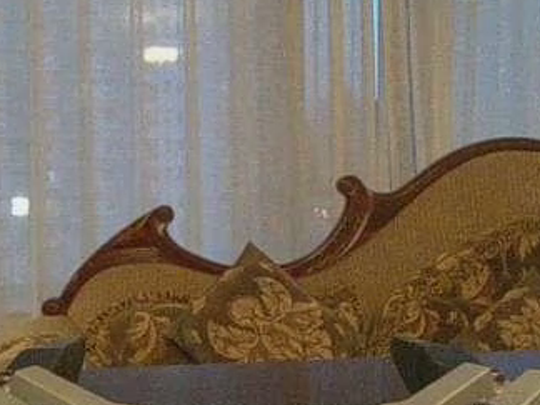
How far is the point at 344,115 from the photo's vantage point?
263.3 centimetres

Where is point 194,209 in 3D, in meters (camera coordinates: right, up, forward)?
(-0.298, -0.026, 2.541)

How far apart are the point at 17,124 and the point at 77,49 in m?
0.36

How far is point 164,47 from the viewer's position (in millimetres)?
2483

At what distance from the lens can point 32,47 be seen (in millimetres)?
2385

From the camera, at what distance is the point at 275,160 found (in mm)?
2590

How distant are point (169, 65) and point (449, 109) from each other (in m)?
1.14

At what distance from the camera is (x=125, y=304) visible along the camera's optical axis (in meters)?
1.64

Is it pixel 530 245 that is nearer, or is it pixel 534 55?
pixel 530 245

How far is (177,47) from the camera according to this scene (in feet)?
8.18

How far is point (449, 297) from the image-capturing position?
1753 mm

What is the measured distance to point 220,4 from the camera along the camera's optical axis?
2.51 metres

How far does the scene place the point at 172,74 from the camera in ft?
8.19

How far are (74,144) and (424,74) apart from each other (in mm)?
1410

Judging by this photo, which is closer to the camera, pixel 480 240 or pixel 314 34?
pixel 480 240

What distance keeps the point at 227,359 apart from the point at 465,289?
66.9 centimetres

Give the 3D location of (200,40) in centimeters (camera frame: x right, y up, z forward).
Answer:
(-26.8, 62.1, 250.8)

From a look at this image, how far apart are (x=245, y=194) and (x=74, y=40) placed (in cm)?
87.7

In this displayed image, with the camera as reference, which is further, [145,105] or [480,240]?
[145,105]

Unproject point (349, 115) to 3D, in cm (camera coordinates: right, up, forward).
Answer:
(30.7, 34.3, 263.8)

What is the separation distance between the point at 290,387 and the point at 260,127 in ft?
6.65
